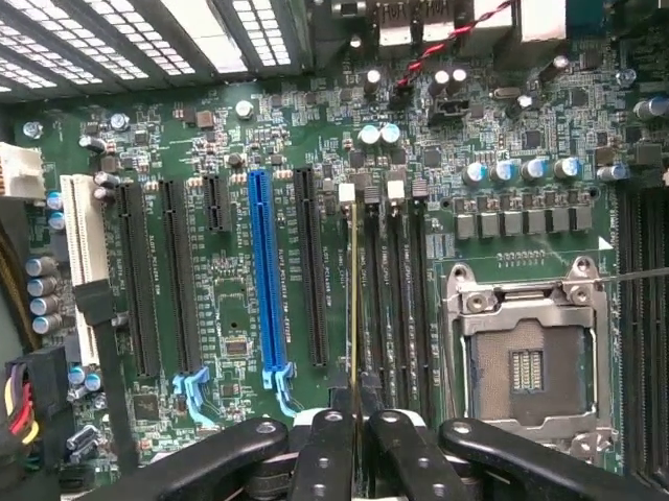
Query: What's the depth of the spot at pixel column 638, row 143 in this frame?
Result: 7.2 in
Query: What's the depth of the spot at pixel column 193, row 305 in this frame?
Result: 7.6 in
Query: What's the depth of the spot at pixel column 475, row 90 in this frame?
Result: 7.2 in
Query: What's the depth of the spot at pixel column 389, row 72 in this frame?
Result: 7.2 in
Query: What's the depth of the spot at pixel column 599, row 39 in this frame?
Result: 7.1 in
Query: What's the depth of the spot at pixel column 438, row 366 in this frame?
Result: 7.5 in
